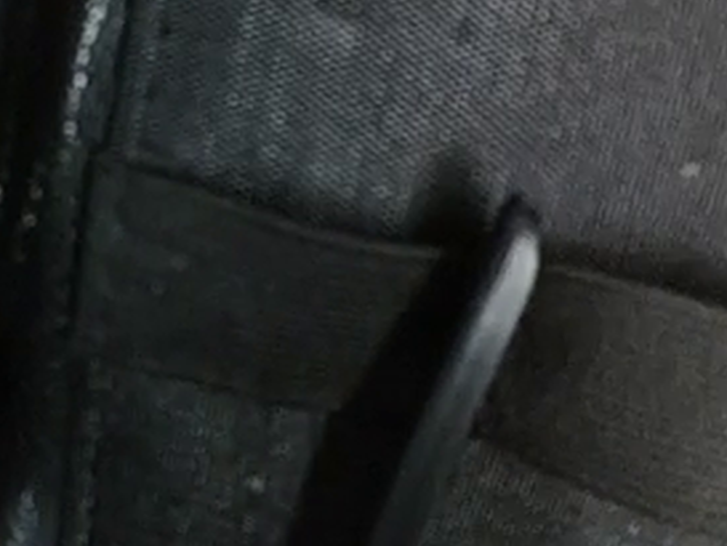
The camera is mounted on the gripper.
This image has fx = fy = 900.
- 3D distance between the spot at (206,275) and the spot at (517,352): 1 in
- the spot at (499,46) depth from viewpoint: 3 in
- camera-to-spot at (659,123) distance: 3 in
- depth to the spot at (288,163): 3 in
- the spot at (517,352) depth from viewpoint: 3 in
